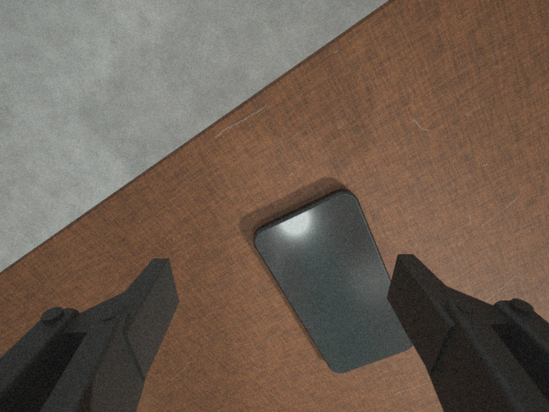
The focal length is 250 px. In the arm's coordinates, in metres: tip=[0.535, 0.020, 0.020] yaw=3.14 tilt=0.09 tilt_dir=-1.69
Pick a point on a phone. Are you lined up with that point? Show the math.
Phone: at (334, 280)
Where the gripper would land: (277, 207)
Gap right in the picture ≈ 0.040 m
Gap up in the picture ≈ -0.055 m
Picture right, in the arm's axes = (cos(yaw), sin(yaw)) = (cos(3.14), sin(3.14)) = (-1.000, 0.002)
Picture up, in the arm's axes = (-sin(yaw), cos(yaw)) = (-0.002, -1.000)
Move = gap right * picture right + gap up * picture up = 0.040 * (-1.000, 0.002) + (-0.055) * (-0.002, -1.000) = (-0.040, 0.055) m
New position = tip + move = (0.535, 0.020) + (-0.040, 0.055) = (0.495, 0.075) m
Distance to move = sqrt((-0.040)^2 + 0.055^2) = 0.068 m
Lined up (within 0.02 m)? 0.068 >= 0.02, so no
